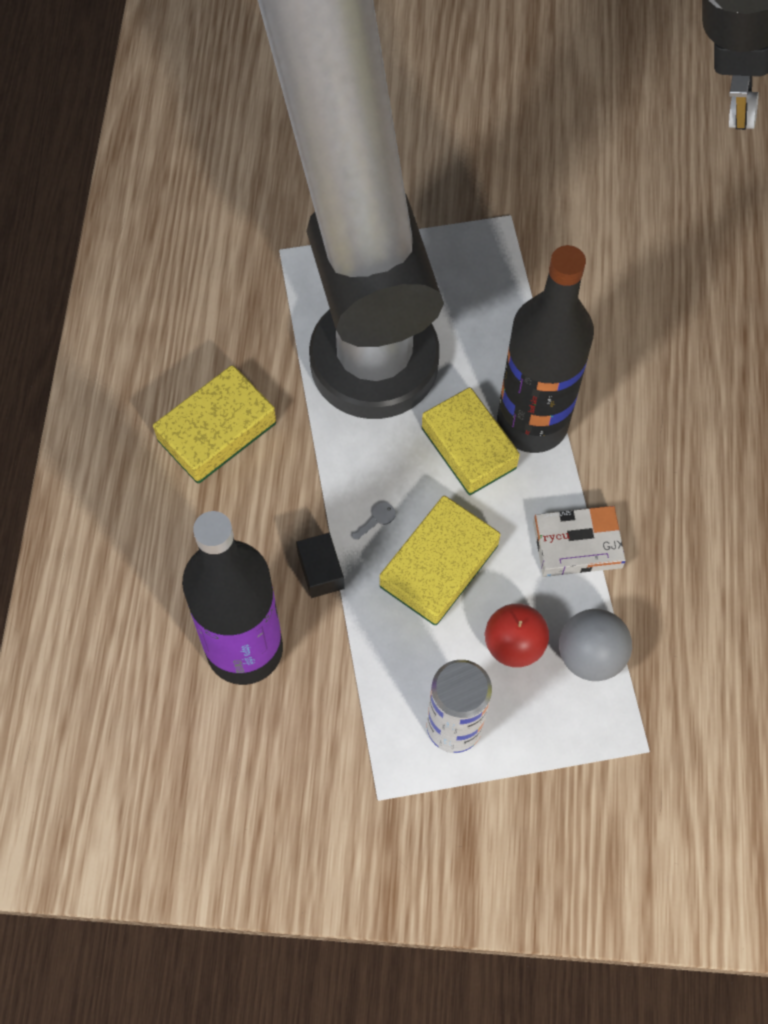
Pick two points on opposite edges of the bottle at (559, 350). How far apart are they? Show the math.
Physical size ≈ 7.3 cm
Edges: (510, 341), (587, 356)
Size in the image = sqrt((587 - 510)^2 + (356 - 341)^2) = 78 px
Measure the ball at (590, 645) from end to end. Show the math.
Physical size ≈ 6.7 cm
Edges: (559, 645), (631, 645)
Size in the image = 631 - 559 = 72 px
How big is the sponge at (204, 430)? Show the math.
Physical size ≈ 11.1 cm
Edges: (172, 456), (257, 390)
Size in the image = sqrt((257 - 172)^2 + (456 - 390)^2) = 108 px
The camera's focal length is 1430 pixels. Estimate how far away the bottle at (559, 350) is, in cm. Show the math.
Distance = focal length * physical size / size in the image = 1430 * 7.3 / 78 = 133.8 cm
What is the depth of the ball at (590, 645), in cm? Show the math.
Distance = focal length * physical size / size in the image = 1430 * 6.7 / 72 = 133.1 cm
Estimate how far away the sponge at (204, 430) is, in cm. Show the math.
Distance = focal length * physical size / size in the image = 1430 * 11.1 / 108 = 147.0 cm
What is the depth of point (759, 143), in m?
1.650
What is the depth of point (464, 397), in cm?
147.5
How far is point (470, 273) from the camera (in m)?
1.575
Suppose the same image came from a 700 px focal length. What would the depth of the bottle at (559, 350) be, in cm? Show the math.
Distance = focal length * physical size / size in the image = 700 * 7.3 / 78 = 65.5 cm
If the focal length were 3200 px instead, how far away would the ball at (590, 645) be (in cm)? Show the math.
Distance = focal length * physical size / size in the image = 3200 * 6.7 / 72 = 297.8 cm
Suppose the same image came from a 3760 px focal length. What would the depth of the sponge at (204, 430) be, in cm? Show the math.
Distance = focal length * physical size / size in the image = 3760 * 11.1 / 108 = 386.4 cm
